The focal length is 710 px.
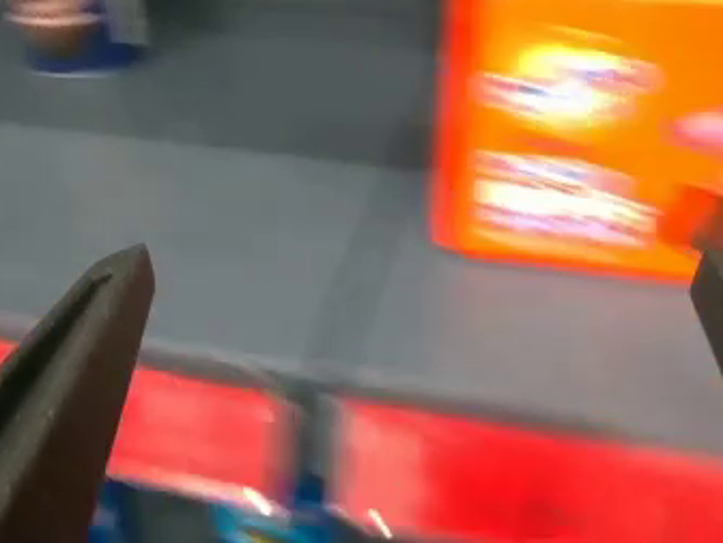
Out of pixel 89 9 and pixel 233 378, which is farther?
pixel 89 9

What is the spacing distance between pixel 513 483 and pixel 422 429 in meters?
0.035

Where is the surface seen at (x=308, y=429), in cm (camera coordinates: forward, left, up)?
(24.4, 1.8, -5.5)

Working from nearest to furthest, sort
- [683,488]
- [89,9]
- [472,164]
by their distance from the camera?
[683,488] < [472,164] < [89,9]

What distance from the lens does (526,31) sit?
0.239m

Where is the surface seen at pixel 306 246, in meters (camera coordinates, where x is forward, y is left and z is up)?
(0.295, 0.022, 0.010)

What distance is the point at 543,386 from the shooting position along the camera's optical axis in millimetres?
233

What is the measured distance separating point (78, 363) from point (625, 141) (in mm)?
220

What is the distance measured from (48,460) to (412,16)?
1.409ft

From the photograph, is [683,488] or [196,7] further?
[196,7]

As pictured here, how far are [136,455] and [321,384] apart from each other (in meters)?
0.077

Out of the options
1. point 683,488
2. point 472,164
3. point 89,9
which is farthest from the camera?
point 89,9

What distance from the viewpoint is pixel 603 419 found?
0.222 m

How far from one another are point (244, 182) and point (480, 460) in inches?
6.83

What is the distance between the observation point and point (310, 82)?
42.1cm

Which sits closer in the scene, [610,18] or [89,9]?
[610,18]

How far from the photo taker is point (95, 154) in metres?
0.354

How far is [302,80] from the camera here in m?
0.424

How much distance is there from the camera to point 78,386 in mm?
93

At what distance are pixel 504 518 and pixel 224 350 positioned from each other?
112mm

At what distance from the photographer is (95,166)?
34.5 cm

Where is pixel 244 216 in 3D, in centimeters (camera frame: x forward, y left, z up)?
(31.2, 5.1, 2.4)

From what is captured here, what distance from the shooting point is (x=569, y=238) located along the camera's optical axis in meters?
0.284
